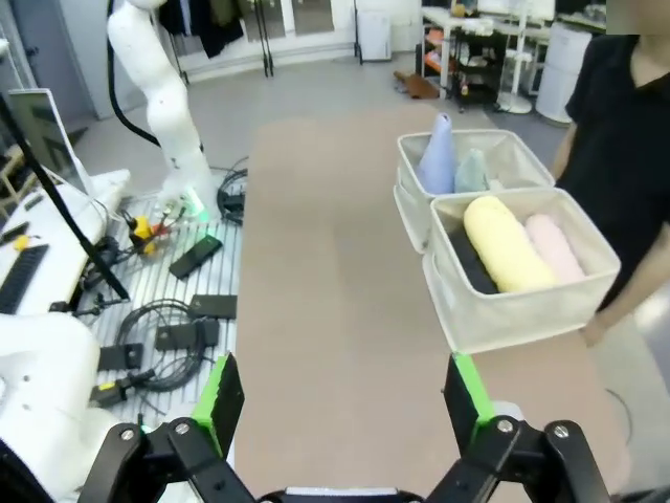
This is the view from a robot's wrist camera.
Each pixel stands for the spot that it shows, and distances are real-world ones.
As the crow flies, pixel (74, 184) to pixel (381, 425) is 1045 mm.
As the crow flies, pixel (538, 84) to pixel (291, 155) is 3279 mm.
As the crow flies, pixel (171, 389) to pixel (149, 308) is 216 mm.
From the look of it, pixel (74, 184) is 926 mm from the camera.
